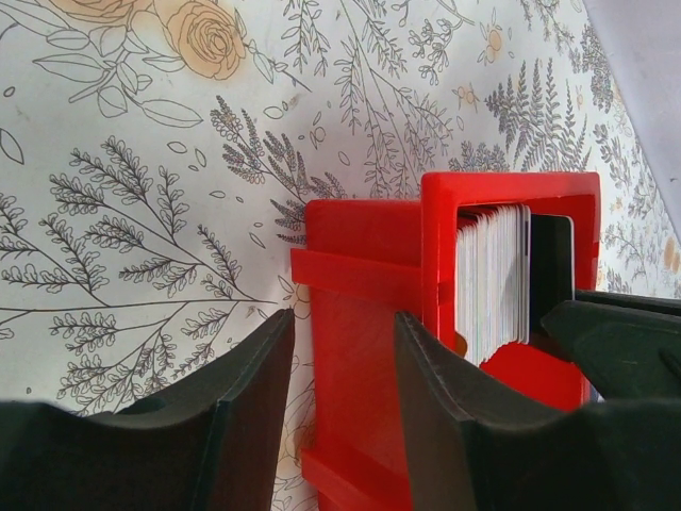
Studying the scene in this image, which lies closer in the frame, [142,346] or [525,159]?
[142,346]

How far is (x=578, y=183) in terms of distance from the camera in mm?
190

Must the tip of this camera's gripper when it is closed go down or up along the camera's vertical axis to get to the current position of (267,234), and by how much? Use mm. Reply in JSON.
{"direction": "up", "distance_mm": 29}

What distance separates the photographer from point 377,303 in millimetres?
157

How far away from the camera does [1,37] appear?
12.6cm

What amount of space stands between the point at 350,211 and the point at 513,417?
110 millimetres

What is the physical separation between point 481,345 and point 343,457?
0.248 feet

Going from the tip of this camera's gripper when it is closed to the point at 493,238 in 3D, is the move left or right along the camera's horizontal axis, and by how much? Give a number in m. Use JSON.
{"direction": "right", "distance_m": 0.052}

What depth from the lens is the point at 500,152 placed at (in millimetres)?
288

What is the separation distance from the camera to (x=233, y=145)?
17.2 cm

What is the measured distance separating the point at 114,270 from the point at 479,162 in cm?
20.9

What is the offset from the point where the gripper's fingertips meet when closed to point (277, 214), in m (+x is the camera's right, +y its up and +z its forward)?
(-0.027, 0.037, 0.038)

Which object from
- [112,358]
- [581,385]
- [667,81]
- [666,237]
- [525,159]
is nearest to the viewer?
[112,358]

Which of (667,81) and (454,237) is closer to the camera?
(454,237)

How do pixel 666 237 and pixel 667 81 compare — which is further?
pixel 666 237

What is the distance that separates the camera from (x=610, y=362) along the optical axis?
0.151m

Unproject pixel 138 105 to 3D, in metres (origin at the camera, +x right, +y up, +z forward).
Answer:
(-0.065, 0.049, 0.150)

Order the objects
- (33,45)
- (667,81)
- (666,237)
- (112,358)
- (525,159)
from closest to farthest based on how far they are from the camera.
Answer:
1. (33,45)
2. (112,358)
3. (525,159)
4. (667,81)
5. (666,237)

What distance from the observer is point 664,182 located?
20.23 inches

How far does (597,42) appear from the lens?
0.363 meters

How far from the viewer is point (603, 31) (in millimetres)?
367

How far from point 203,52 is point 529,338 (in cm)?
16.2

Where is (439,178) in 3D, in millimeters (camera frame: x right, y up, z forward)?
(28, 22, 129)

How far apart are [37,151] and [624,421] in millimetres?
154

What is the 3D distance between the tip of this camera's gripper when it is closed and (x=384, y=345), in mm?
21

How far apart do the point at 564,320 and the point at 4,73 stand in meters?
0.187

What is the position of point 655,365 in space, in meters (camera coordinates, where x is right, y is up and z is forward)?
(0.103, -0.036, 0.145)
